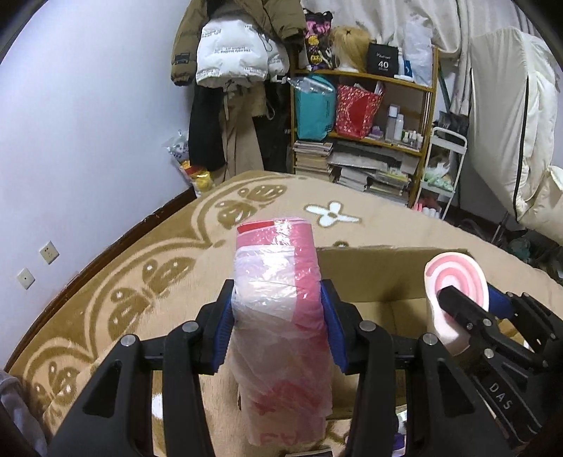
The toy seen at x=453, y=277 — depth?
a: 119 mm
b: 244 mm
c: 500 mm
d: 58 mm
a
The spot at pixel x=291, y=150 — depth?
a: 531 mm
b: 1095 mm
b
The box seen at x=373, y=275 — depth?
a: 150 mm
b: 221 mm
b
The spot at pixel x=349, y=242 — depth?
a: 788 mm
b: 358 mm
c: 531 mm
b
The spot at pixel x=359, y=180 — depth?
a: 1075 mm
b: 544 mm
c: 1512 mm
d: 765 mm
a
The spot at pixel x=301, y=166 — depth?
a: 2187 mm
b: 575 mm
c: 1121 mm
c
